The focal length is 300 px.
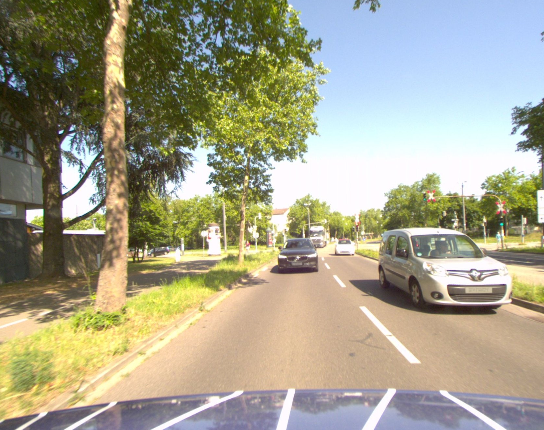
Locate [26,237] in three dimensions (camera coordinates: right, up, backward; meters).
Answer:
(-11.88, -1.17, -15.43)

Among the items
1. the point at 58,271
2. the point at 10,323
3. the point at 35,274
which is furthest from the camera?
the point at 35,274

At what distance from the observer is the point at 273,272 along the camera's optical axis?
1509 cm

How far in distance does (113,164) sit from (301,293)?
6281 millimetres

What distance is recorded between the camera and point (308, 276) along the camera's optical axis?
44.7 ft

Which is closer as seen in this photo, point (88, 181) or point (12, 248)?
point (88, 181)

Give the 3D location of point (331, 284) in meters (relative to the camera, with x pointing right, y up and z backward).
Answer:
(2.33, -2.62, -10.86)

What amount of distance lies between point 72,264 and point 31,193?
4811mm

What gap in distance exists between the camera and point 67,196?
544 inches

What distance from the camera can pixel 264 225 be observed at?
3001 inches

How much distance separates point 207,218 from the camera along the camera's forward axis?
80.4m

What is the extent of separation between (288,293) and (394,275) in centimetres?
349

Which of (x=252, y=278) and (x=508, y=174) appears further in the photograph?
(x=508, y=174)

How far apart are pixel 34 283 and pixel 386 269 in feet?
45.8

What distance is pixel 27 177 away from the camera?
15.3 m

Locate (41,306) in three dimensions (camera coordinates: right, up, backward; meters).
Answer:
(-6.45, -2.63, -8.70)

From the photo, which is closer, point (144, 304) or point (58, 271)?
point (144, 304)

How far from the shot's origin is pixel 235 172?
1668cm

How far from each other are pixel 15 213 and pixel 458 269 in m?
18.6

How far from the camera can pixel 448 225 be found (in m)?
65.6

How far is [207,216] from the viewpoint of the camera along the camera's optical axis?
263 ft

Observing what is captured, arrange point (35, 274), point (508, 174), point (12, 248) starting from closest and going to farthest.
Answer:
point (12, 248)
point (35, 274)
point (508, 174)

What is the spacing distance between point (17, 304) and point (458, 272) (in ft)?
39.5
